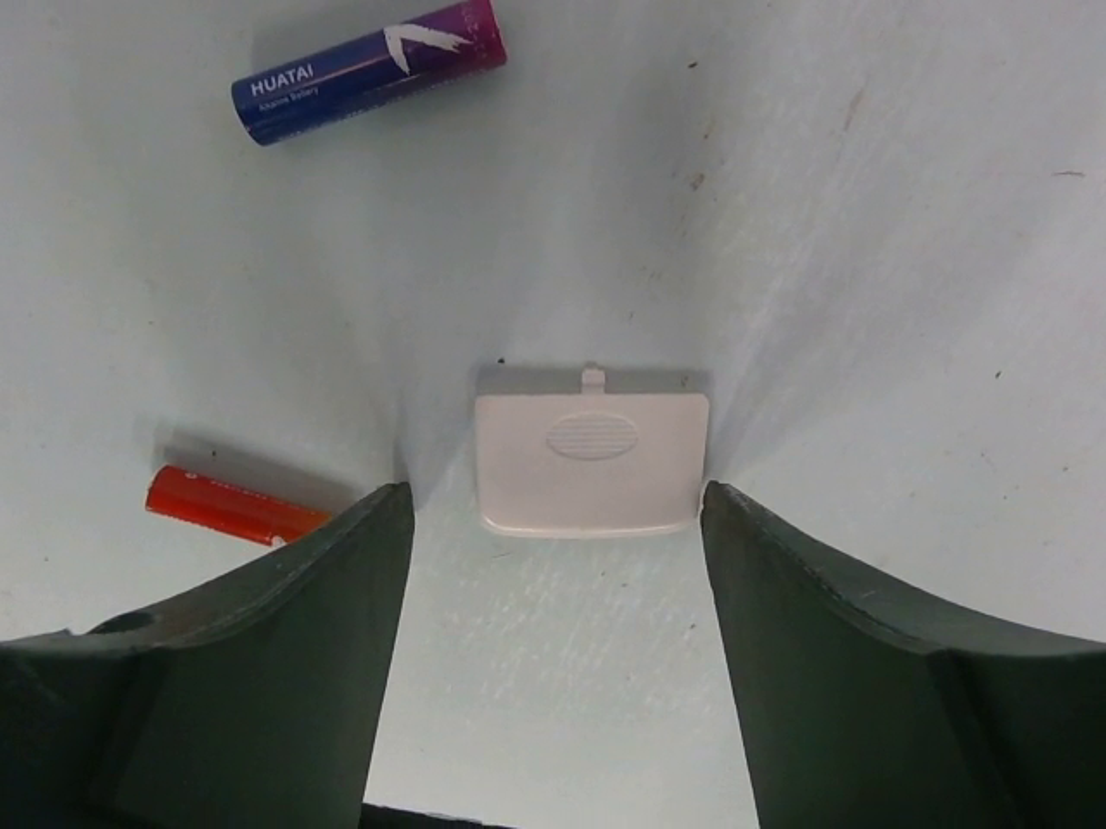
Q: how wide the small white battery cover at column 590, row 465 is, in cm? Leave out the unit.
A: 5.0
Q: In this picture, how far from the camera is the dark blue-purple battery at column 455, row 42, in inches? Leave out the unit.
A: 4.0
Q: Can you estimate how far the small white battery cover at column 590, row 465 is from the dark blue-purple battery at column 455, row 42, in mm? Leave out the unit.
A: 86
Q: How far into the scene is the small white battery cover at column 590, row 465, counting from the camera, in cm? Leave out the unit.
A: 15.1
